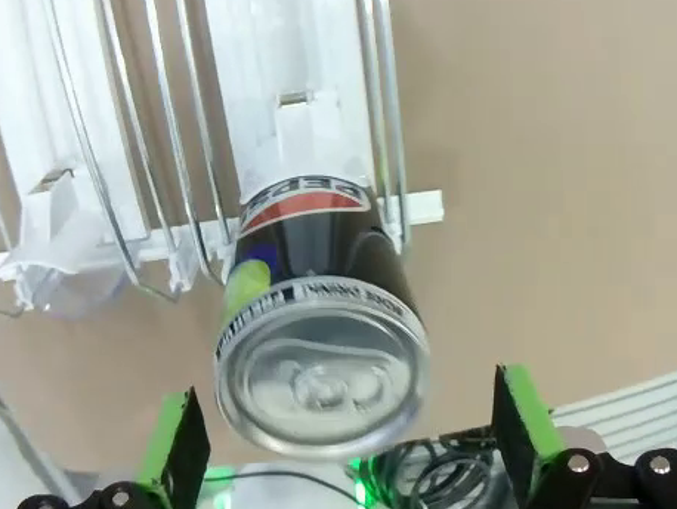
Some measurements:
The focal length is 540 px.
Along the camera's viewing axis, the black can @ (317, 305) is 119 mm out.
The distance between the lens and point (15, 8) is 201 mm.
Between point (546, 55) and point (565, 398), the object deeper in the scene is point (565, 398).
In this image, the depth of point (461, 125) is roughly 252 mm.
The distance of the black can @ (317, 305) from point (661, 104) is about 247 mm.
